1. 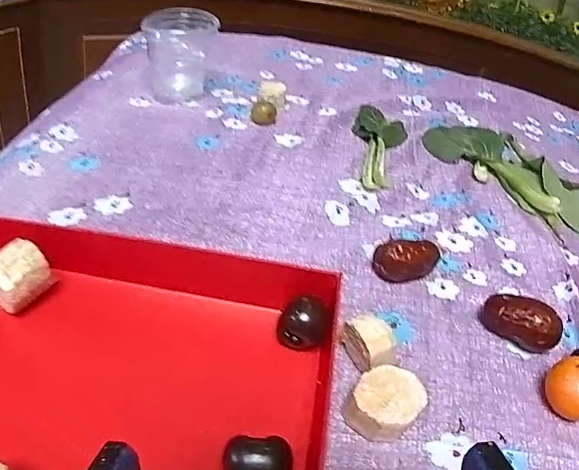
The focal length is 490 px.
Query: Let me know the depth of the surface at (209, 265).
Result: 25.7 cm from the camera.
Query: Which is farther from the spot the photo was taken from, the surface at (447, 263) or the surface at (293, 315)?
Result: The farther one is the surface at (447, 263).
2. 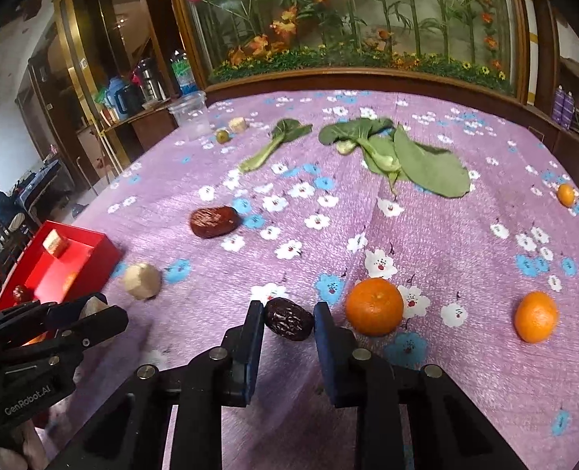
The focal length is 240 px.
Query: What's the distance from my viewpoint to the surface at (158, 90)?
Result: 131.8 cm from the camera.
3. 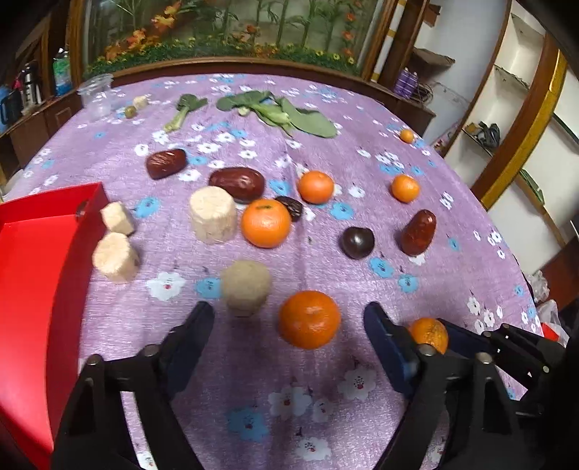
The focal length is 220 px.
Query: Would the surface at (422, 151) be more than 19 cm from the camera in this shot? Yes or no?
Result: yes
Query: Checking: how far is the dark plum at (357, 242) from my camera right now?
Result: 16.5 cm from the camera.
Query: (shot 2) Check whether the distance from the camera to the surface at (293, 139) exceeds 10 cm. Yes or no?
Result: yes
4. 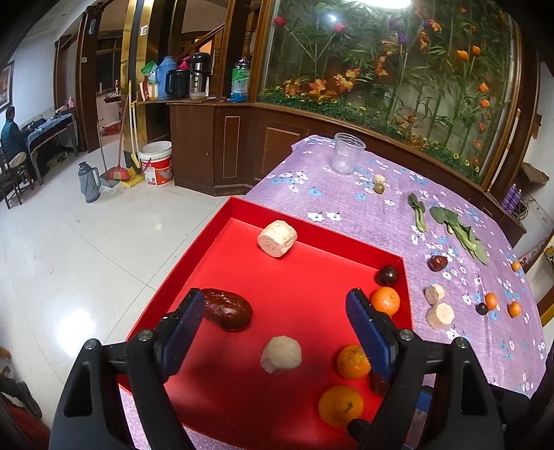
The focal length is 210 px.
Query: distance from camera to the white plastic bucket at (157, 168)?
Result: The camera is 150.0 cm from the white plastic bucket at (157, 168).
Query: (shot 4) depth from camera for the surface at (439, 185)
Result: It's about 58.4 cm away.
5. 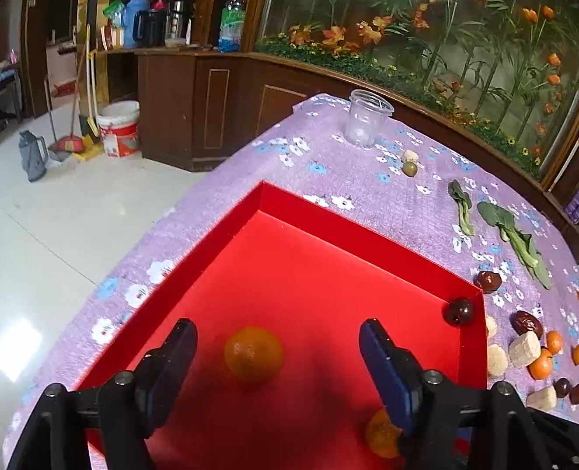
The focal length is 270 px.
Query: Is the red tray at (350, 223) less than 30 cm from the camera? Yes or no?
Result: yes
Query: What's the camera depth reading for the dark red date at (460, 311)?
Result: The dark red date at (460, 311) sits about 19.5 cm away.
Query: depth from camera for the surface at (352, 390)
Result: Roughly 15.1 cm.
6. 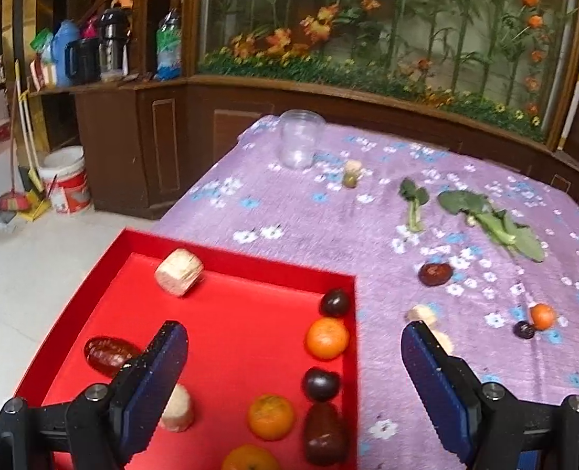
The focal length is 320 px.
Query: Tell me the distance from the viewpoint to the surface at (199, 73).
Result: 133.3 cm.
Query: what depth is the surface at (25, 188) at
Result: Its depth is about 163.0 cm.
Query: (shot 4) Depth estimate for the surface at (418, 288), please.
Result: I'd say 24.9 cm.
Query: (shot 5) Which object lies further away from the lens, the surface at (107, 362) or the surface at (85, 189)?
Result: Farther: the surface at (85, 189)
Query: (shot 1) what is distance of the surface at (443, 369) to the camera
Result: Its depth is about 25.1 cm.
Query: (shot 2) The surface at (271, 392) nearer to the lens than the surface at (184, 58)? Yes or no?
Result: yes
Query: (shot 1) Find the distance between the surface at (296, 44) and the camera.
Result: Maybe 67.9 cm.
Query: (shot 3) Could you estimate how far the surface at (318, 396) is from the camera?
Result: 10.8 cm.
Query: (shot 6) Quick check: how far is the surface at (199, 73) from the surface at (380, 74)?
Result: Around 82.7 cm.
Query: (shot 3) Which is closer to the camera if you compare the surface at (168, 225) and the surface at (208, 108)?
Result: The surface at (168, 225).
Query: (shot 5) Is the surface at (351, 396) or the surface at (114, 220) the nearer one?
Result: It looks like the surface at (351, 396) is nearer.
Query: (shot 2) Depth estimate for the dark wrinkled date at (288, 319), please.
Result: It's about 11.6 cm away.
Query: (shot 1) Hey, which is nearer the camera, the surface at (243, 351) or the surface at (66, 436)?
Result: That would be the surface at (66, 436).
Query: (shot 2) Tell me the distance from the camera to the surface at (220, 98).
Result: Approximately 120.8 cm.
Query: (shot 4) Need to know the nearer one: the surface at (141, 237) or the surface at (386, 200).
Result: The closer one is the surface at (386, 200).
